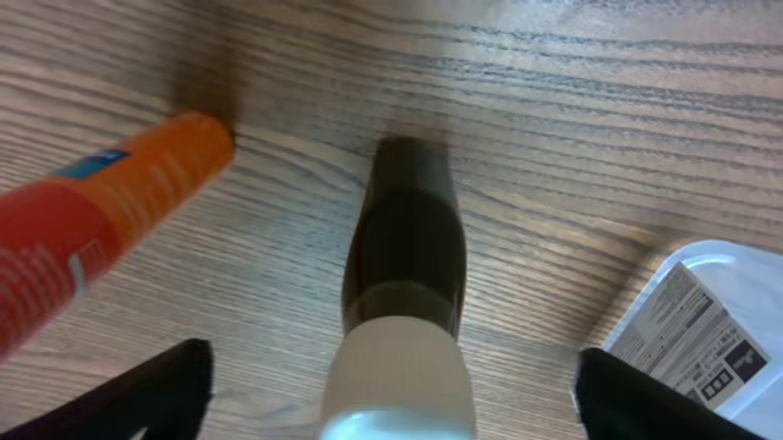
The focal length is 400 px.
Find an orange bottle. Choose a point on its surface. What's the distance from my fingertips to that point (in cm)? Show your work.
Where the fingertips would meet: at (390, 361), depth ≈ 9.5 cm
Orange bottle: at (77, 218), depth ≈ 8.9 cm
Ahead = object depth − fingertip depth = 8.9 − 9.5 = -0.6 cm
Right of the fingertips ≈ -7.1 cm
Down from the fingertips ≈ -3.4 cm
Distance = √(ahead² + right² + down²) = √((-0.6)² + (-7.1)² + (-3.4)²) = 7.9 cm
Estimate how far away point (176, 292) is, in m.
0.199
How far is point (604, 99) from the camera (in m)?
0.146
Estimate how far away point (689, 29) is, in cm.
13.4
